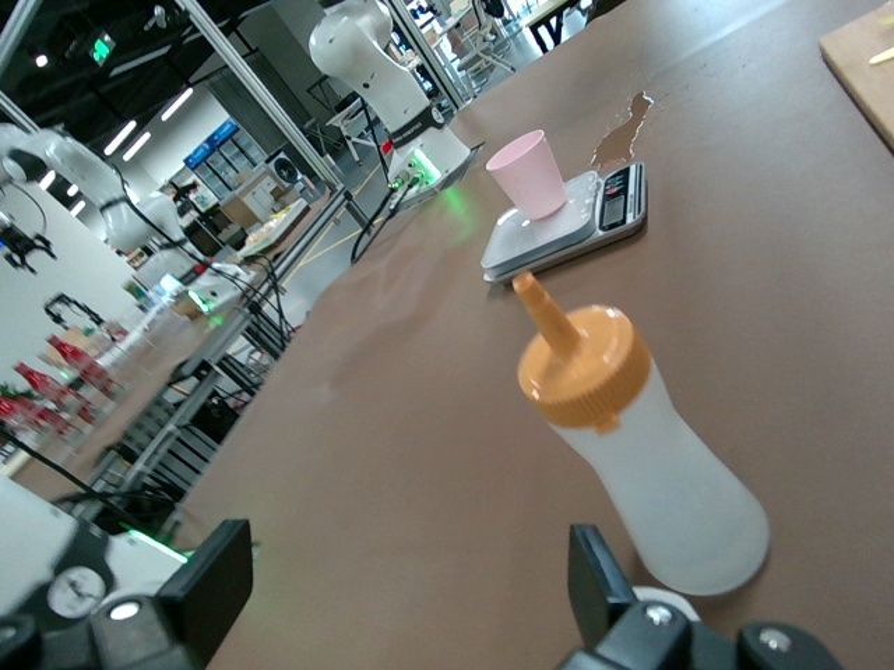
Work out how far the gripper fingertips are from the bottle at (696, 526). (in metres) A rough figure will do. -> The fingertips are 0.16 metres from the bottle at (696, 526).
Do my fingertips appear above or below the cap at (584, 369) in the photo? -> The fingertips appear below the cap at (584, 369) in the photo.
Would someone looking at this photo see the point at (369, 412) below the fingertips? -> No.
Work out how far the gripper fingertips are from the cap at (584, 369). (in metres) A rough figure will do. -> The fingertips are 0.09 metres from the cap at (584, 369).
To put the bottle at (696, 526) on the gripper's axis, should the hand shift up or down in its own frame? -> In the gripper's frame, the vertical direction toward the bottle at (696, 526) is down.
